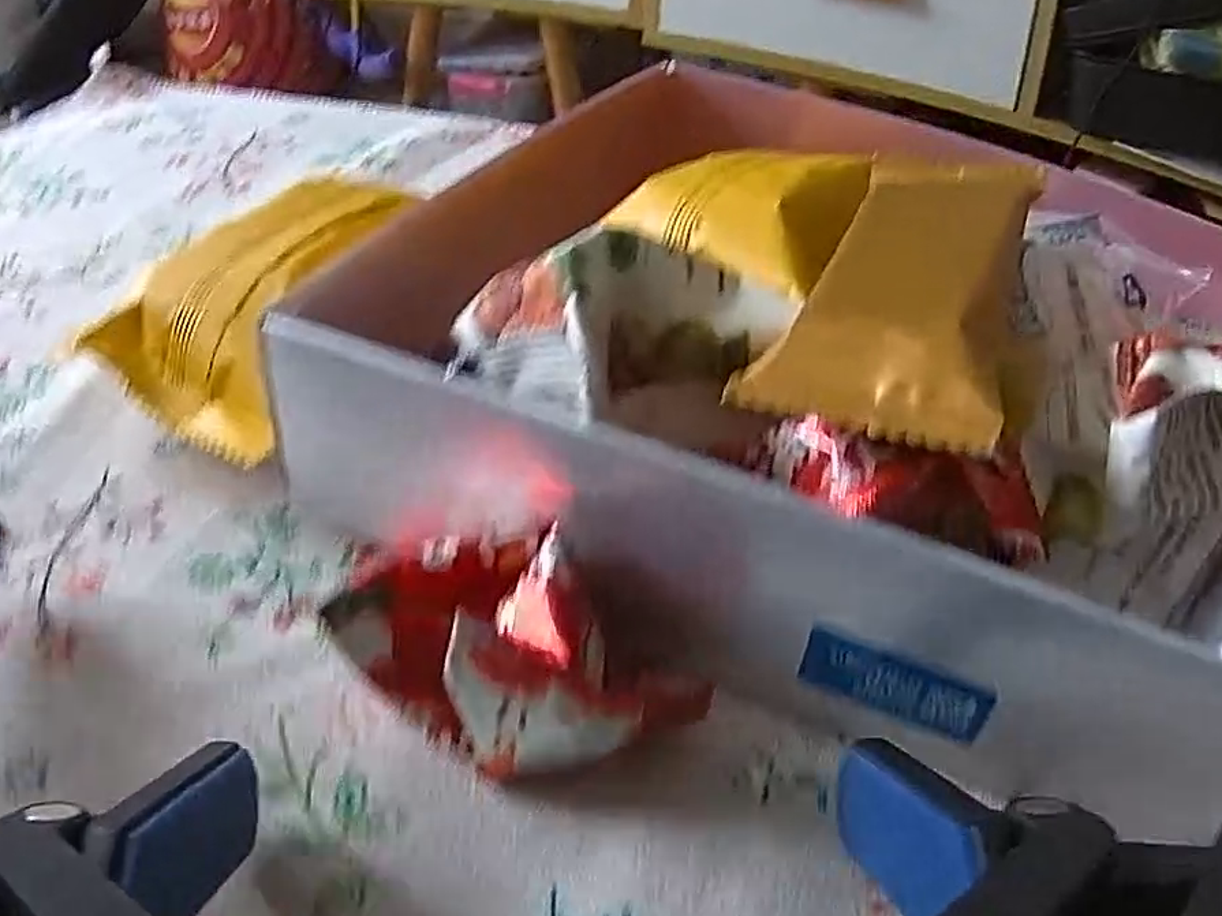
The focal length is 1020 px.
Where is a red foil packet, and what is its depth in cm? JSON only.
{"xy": [482, 639], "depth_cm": 14.7}
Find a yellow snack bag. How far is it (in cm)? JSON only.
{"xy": [179, 343], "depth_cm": 21.3}
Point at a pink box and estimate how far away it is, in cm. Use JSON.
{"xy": [862, 627], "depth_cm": 14.9}
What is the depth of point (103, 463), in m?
0.225
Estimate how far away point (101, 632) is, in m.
0.187
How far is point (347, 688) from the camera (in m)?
0.179
